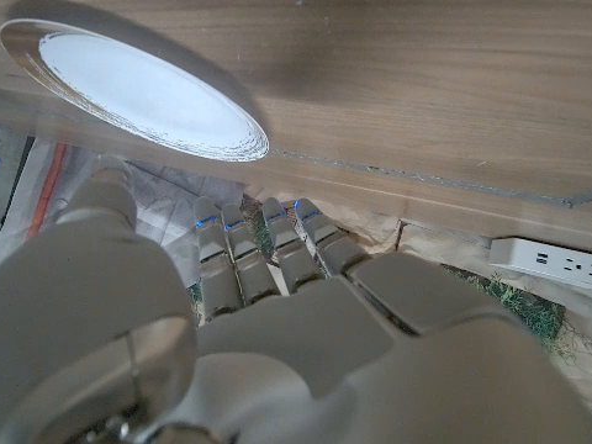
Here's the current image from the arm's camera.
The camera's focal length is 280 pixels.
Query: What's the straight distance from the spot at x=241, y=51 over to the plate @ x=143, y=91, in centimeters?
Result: About 15.5 centimeters, straight-line.
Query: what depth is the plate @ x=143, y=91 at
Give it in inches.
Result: It's roughly 10.8 inches from the lens.
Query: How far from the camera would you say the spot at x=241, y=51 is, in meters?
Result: About 0.184 meters from the camera.
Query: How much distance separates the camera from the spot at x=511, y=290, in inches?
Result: Its depth is about 22.1 inches.
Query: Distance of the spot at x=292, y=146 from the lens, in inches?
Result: Looks like 13.2 inches.
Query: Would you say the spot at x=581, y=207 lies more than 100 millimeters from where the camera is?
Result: Yes.
